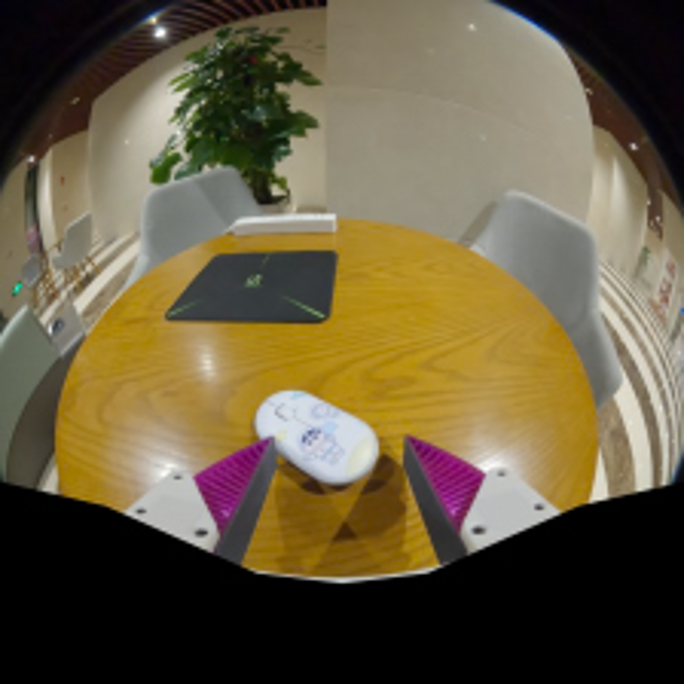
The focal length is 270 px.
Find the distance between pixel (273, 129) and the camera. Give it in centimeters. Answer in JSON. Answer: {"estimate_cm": 105.4}
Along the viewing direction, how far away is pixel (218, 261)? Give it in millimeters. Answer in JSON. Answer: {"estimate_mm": 457}
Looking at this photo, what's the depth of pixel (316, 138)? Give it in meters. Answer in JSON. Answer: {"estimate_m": 2.800}
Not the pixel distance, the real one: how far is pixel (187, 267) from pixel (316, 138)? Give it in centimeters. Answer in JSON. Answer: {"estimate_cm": 347.0}
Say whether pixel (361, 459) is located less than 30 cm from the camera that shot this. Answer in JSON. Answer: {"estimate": true}
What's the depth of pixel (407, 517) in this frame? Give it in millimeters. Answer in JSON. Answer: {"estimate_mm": 165}
